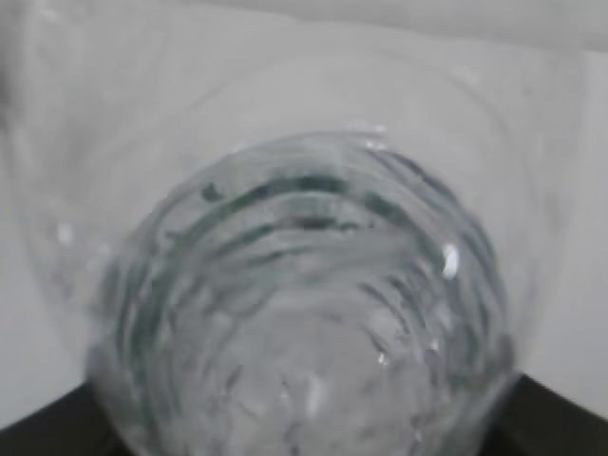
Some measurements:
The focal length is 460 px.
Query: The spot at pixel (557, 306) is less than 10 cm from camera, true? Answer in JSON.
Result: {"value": false}
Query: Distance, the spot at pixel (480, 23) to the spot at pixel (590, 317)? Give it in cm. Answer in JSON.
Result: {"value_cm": 27.0}
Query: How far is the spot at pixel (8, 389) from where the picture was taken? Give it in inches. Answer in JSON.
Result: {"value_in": 7.9}
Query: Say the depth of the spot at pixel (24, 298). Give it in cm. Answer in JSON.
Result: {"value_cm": 23.3}
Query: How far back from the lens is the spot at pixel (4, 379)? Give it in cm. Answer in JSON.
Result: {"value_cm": 20.5}
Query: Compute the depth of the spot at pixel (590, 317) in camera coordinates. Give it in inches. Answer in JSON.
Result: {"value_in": 8.4}
